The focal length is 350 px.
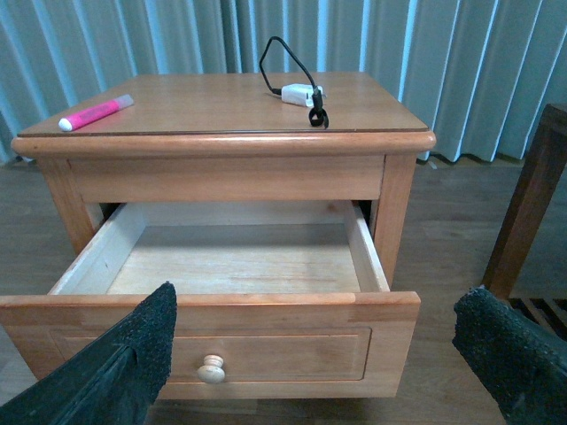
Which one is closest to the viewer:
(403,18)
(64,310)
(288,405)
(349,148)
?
(64,310)

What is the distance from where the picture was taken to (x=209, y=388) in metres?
0.354

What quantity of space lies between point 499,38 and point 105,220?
1508 mm

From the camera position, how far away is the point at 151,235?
561 mm

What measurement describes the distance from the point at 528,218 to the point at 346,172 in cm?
44.9

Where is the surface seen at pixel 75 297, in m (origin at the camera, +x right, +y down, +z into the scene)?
(-0.178, 0.069, 0.298)

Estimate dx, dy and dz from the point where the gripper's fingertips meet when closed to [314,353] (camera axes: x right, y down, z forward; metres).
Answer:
(0.020, 0.104, 0.224)

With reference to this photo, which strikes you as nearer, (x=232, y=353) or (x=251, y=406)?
(x=232, y=353)

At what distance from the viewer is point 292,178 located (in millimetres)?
414

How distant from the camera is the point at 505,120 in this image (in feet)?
4.861

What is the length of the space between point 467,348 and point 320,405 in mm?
596

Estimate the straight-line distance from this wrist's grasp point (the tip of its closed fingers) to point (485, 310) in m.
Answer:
0.045

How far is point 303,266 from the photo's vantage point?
492 mm

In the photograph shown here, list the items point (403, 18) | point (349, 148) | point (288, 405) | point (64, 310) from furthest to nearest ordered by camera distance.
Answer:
point (403, 18), point (288, 405), point (349, 148), point (64, 310)

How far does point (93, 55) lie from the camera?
4.466ft

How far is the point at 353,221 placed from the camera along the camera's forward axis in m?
0.488

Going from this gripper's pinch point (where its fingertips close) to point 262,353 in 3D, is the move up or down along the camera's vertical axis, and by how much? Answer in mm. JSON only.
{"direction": "down", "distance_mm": 104}

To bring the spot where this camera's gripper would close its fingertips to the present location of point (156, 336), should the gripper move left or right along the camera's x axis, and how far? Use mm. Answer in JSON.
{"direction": "left", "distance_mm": 39}

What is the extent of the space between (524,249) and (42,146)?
0.806 meters

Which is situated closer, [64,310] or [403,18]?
[64,310]

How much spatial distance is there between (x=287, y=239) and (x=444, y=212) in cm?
82.4

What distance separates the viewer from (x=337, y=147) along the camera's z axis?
1.259ft

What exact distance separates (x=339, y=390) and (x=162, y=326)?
1.042 ft

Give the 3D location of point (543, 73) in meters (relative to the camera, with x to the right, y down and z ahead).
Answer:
(0.976, -0.539, 1.315)

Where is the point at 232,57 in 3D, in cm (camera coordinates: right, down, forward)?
(-20.5, -63.1, 138.6)

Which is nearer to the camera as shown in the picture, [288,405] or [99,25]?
[288,405]

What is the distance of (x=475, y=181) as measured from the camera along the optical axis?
1.370 m
